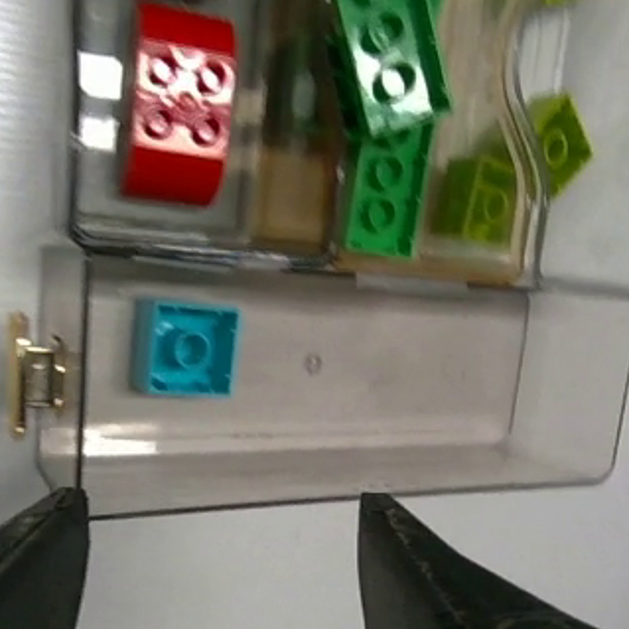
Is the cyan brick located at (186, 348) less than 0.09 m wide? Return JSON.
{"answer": true}
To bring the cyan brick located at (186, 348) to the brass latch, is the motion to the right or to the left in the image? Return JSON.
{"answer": "left"}
